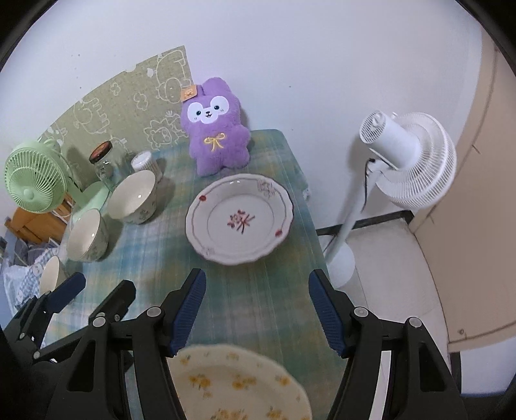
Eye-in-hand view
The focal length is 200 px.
To guide a person at the camera from the purple plush toy to the white floor fan, do I say go left or right?
=> right
Would turning the camera right reduce the error in centring the white floor fan?
=> yes
